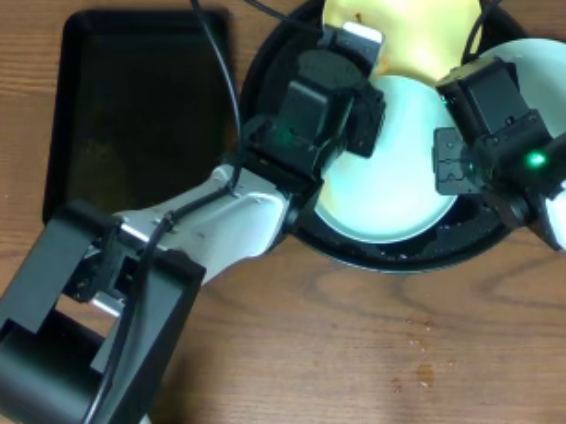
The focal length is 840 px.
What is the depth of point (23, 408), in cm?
46.1
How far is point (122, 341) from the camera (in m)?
0.459
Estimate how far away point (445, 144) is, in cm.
78.9
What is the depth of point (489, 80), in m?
0.661
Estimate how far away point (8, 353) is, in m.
0.463
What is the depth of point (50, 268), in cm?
47.2
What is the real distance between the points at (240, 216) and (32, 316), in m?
0.165
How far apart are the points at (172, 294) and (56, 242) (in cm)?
7.4
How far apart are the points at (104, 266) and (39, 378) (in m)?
0.075
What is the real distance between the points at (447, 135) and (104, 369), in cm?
42.2
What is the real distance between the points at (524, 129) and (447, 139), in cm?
12.8
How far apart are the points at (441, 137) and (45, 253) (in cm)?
41.2
